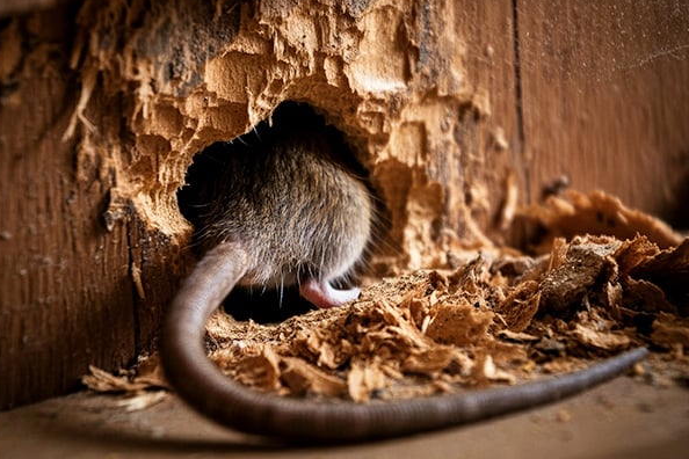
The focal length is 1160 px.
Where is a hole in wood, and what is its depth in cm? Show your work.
Pixel: (303, 213)
Edge pixels: (275, 111), (282, 318)
Size in pixels = √((282 - 275)² + (318 - 111)²) = 207 px
Actual size ≈ 5.5 cm
Depth = focal length · actual size / size in pixels = 1160 · 5.5 / 207 = 30.8 cm
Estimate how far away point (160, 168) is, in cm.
27.1
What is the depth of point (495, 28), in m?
0.313
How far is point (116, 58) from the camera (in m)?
0.254
